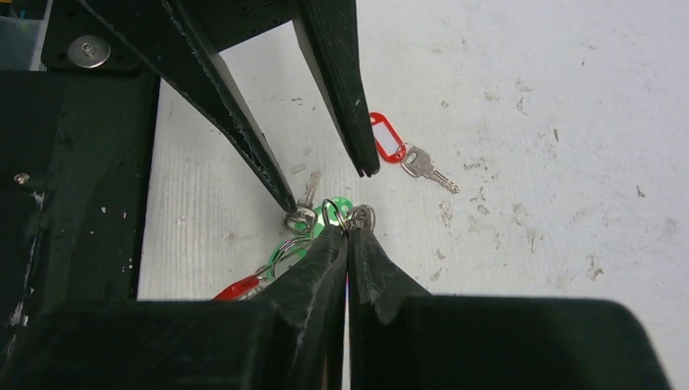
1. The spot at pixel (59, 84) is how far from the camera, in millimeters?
299 millimeters.
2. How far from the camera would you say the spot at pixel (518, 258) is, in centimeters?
31.0 centimeters.
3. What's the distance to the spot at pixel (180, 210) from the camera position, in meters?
0.285 meters.
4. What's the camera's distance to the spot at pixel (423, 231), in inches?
12.0 inches.
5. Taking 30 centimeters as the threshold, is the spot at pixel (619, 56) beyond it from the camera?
Yes.
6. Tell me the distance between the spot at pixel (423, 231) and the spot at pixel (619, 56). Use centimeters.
30.3 centimeters.
